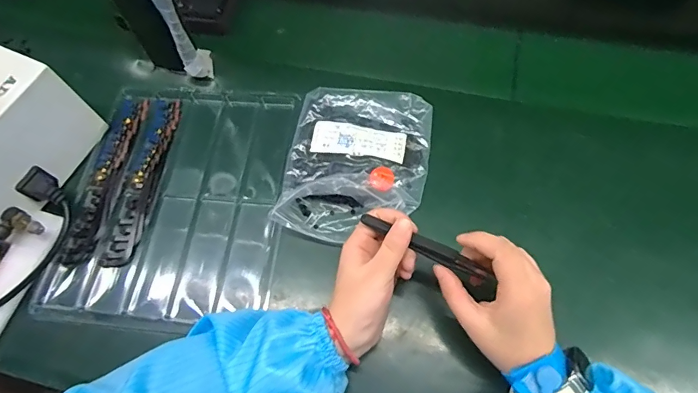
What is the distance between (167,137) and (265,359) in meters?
0.289

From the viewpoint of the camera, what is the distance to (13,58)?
39.4cm

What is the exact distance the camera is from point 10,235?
413mm

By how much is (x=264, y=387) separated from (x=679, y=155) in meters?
0.457

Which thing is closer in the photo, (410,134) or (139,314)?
(139,314)

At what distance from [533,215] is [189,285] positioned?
0.342 meters

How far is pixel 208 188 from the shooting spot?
1.443ft

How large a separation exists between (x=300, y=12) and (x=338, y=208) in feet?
1.030

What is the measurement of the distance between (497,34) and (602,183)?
219mm

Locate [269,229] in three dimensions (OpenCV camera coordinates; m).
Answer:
(-0.079, 0.033, 0.417)

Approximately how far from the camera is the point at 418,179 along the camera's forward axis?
42.9 cm

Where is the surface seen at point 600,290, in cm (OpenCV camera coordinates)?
(23.1, 8.7, 38.6)

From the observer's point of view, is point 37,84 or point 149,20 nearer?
point 37,84

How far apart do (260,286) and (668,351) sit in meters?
0.367

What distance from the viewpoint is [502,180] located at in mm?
432

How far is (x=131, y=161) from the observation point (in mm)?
458

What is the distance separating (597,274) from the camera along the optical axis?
1.287 feet

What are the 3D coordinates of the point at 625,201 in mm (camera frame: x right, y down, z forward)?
(273, 5, 415)

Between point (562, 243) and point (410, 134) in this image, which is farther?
point (410, 134)

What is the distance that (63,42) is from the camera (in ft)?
1.841

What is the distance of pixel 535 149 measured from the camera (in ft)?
1.445
